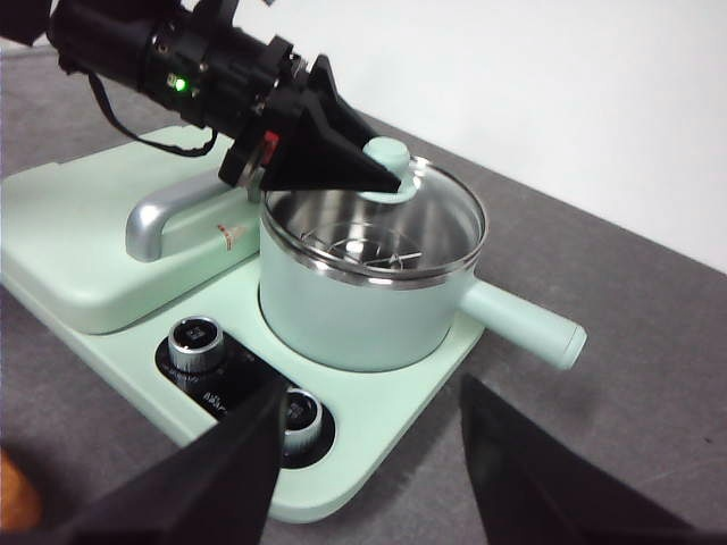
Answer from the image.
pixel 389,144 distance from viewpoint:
33.4 centimetres.
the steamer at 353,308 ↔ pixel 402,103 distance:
57.5 centimetres.
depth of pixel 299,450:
29.9 centimetres.
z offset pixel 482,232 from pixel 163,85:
5.7 centimetres.
